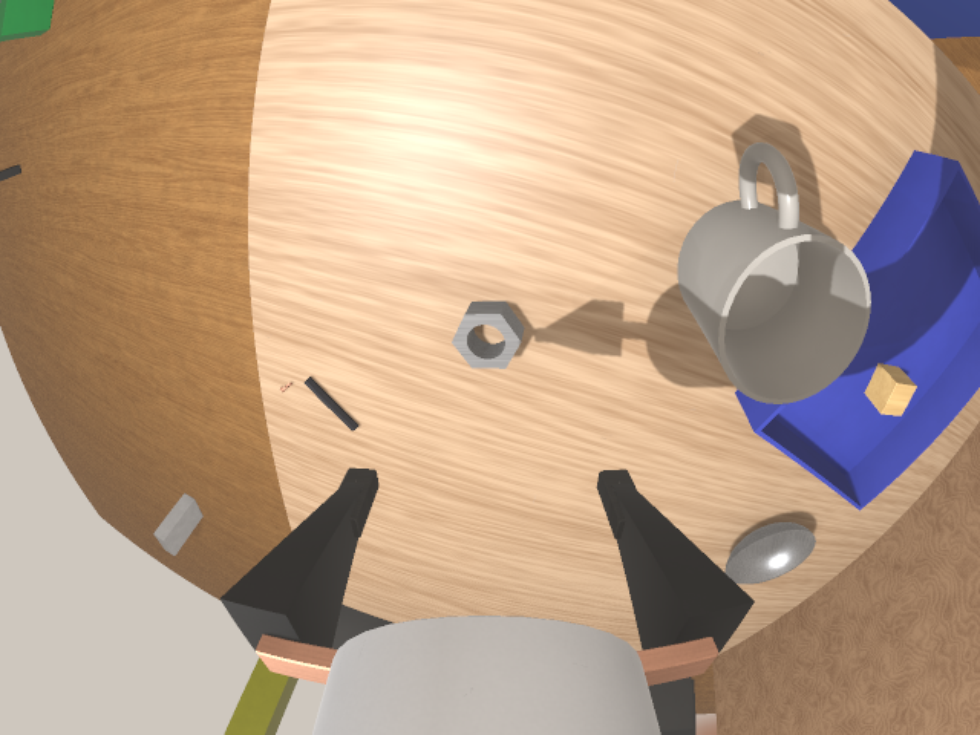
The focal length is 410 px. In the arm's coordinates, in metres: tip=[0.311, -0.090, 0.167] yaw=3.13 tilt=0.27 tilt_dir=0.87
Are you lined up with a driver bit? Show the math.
Driver bit: pixel (331, 403)
Going straight down, the gripper lands at: (526, 313)
Offset right in the picture ≈ -0.158 m
Offset up in the picture ≈ -0.092 m
Picture right, in the arm's axes = (cos(yaw), sin(yaw)) = (cos(3.13), sin(3.13)) = (-1.000, 0.012)
Picture up, in the arm's axes = (-sin(yaw), cos(yaw)) = (-0.012, -1.000)
Move = offset right · picture right + offset up · picture up = -0.158 · (-1.000, 0.012) + (-0.092) · (-0.012, -1.000) = (0.159, 0.090) m
Goal = tip + move = (0.311, -0.090) + (0.159, 0.090) = (0.470, 0.000) m
Distance to move = √(0.159² + 0.090²) = 0.183 m
Lined up (within 0.02 m)? 0.183 ≥ 0.02, so no
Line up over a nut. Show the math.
Nut: pixel (484, 349)
Going straight down, the gripper lands at: (526, 313)
Offset right in the picture ≈ -0.026 m
Offset up in the picture ≈ -0.024 m
Picture right, in the arm's axes = (cos(yaw), sin(yaw)) = (cos(3.13), sin(3.13)) = (-1.000, 0.012)
Picture up, in the arm's axes = (-sin(yaw), cos(yaw)) = (-0.012, -1.000)
Move = offset right · picture right + offset up · picture up = -0.026 · (-1.000, 0.012) + (-0.024) · (-0.012, -1.000) = (0.026, 0.024) m
Goal = tip + move = (0.311, -0.090) + (0.026, 0.024) = (0.337, -0.066) m
Distance to move = √(0.026² + 0.024²) = 0.035 m
Lined up before moving (within 0.02 m)? 0.035 ≥ 0.02, so no
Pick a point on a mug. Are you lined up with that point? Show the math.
Mug: pixel (783, 299)
Going straight down, the gripper lands at: (526, 313)
Offset right in the picture ≈ 0.170 m
Offset up in the picture ≈ 0.034 m
Picture right, in the arm's axes = (cos(yaw), sin(yaw)) = (cos(3.13), sin(3.13)) = (-1.000, 0.012)
Picture up, in the arm's axes = (-sin(yaw), cos(yaw)) = (-0.012, -1.000)
Move = offset right · picture right + offset up · picture up = 0.170 · (-1.000, 0.012) + 0.034 · (-0.012, -1.000) = (-0.170, -0.032) m
Goal = tip + move = (0.311, -0.090) + (-0.170, -0.032) = (0.141, -0.122) m
Distance to move = √((-0.170)² + (-0.032)²) = 0.173 m
Lined up (within 0.02 m)? 0.173 ≥ 0.02, so no
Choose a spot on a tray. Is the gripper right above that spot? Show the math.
Tray: pixel (896, 339)
Going straight down, the gripper lands at: (526, 313)
Offset right in the picture ≈ 0.297 m
Offset up in the picture ≈ 0.021 m (measured in the arm's xy plane; from this camera angle, the point appears below the landing spot)
Picture right, in the arm's axes = (cos(yaw), sin(yaw)) = (cos(3.13), sin(3.13)) = (-1.000, 0.012)
Picture up, in the arm's axes = (-sin(yaw), cos(yaw)) = (-0.012, -1.000)
Move = offset right · picture right + offset up · picture up = 0.297 · (-1.000, 0.012) + 0.021 · (-0.012, -1.000) = (-0.297, -0.017) m
Goal = tip + move = (0.311, -0.090) + (-0.297, -0.017) = (0.014, -0.107) m
Distance to move = √((-0.297)² + (-0.017)²) = 0.297 m
Lined up (within 0.02 m)? 0.297 ≥ 0.02, so no
